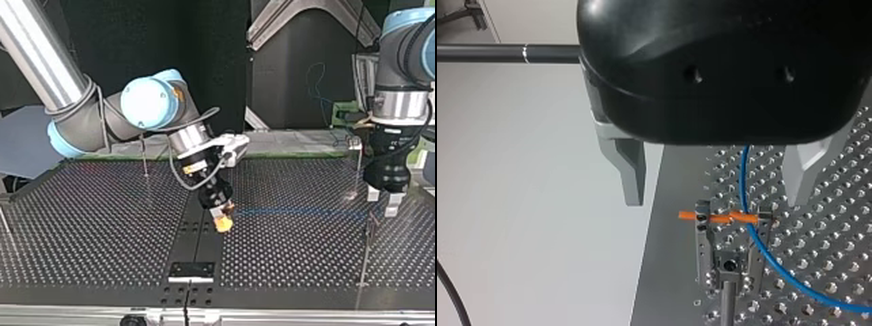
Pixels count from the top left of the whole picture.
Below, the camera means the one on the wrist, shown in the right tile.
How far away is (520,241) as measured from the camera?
4.160ft

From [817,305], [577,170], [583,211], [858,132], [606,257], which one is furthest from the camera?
[577,170]

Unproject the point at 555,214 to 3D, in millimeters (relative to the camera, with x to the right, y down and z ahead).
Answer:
(-309, 161, 1326)

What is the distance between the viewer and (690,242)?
356mm

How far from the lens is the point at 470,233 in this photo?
131.1 cm

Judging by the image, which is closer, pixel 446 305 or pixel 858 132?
pixel 858 132

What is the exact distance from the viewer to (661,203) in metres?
0.39

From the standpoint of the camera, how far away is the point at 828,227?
0.35 metres

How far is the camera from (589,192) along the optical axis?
1380 mm

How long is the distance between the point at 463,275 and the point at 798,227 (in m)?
1.11

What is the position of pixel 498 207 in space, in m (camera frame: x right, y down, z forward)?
(-0.500, 0.143, 1.376)

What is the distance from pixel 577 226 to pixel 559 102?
0.66 meters

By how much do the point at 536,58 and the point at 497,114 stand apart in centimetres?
113.3

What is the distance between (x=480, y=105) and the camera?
5.844 feet

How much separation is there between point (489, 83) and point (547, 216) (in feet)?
2.84

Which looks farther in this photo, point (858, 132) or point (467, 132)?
point (467, 132)

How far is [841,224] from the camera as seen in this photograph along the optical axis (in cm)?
35.2

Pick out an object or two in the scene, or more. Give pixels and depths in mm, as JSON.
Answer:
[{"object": "small metal clip", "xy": [730, 262], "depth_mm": 202}]
